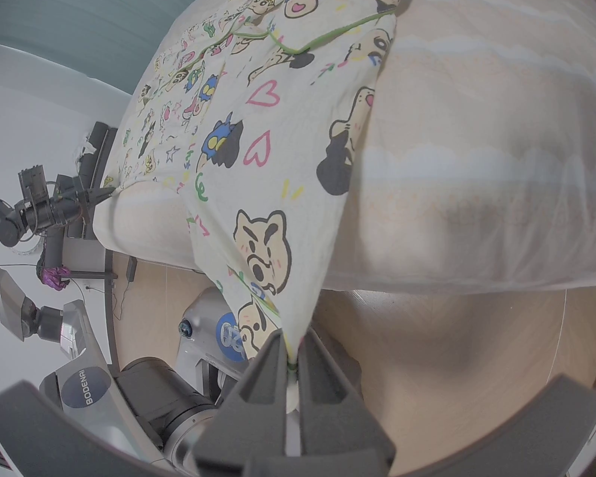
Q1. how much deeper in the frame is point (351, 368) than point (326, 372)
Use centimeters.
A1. 35.4

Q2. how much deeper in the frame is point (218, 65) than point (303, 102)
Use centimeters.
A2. 6.1

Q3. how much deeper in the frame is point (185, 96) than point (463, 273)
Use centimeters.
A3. 11.2

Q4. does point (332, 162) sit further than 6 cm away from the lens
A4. yes

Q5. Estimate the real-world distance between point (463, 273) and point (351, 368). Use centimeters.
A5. 45.1

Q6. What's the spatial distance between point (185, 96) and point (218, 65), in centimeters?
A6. 7.2

